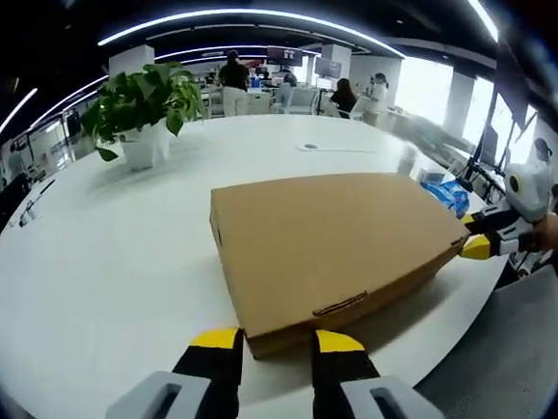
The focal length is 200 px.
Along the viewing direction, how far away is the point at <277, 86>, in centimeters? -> Somewhere near 273.5 centimeters.
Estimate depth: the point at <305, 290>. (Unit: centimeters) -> 11.6 centimeters or so.
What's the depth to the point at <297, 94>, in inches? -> Estimated at 94.3 inches.
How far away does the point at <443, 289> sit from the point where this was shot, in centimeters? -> 21.5 centimeters from the camera.
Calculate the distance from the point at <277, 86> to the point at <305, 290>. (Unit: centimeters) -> Best guess: 327.4 centimeters.
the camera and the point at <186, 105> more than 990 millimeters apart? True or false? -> false
